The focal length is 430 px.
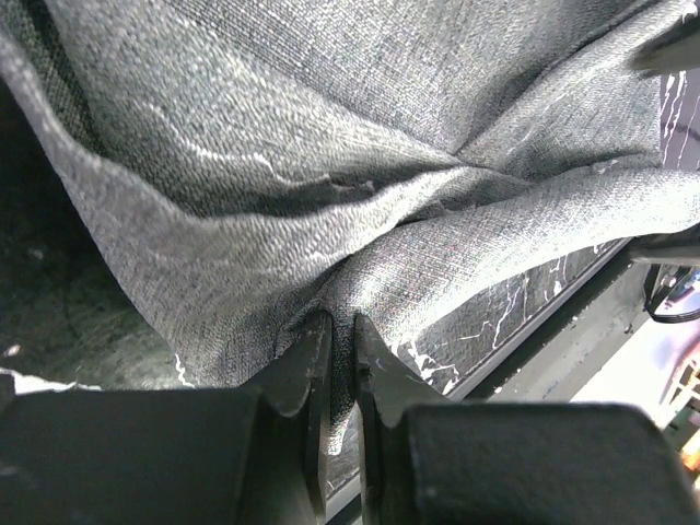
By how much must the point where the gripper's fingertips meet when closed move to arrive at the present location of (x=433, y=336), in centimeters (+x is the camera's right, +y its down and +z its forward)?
(4.3, 1.6, 6.5)

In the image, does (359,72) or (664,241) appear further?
(664,241)

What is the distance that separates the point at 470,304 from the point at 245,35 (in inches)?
6.54

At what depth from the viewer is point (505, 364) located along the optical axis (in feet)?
0.95

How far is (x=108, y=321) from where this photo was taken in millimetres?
115

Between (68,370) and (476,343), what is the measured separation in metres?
0.20

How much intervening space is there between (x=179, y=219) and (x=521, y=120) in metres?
0.14

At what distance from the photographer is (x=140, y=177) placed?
100mm

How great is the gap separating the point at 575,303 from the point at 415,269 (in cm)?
22.1

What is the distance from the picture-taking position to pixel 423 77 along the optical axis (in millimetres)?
140

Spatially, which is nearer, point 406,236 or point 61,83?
point 61,83

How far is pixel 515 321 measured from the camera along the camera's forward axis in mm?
261

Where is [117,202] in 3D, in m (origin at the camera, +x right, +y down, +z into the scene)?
(-0.050, -0.014, 0.091)

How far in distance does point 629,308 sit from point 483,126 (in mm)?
302

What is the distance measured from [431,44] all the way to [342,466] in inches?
7.67

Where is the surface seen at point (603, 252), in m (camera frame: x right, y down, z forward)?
(0.177, -0.010, 0.298)

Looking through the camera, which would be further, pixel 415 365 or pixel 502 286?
pixel 502 286

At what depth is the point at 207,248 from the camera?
104 mm

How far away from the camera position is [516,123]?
6.59 inches

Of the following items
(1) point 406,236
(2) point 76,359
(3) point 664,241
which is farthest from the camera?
(3) point 664,241

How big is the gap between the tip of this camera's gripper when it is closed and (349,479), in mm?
124

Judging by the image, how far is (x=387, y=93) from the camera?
135 millimetres

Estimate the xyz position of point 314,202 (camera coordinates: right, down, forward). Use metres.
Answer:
(-0.011, -0.019, 0.127)

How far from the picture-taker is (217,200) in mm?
110

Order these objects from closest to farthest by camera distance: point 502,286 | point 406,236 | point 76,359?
point 76,359, point 406,236, point 502,286

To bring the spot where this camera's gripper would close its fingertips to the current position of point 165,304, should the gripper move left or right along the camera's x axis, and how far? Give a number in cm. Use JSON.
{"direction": "left", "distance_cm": 4.7}

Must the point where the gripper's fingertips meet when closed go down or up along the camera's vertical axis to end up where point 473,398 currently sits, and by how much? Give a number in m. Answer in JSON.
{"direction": "down", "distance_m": 0.068}
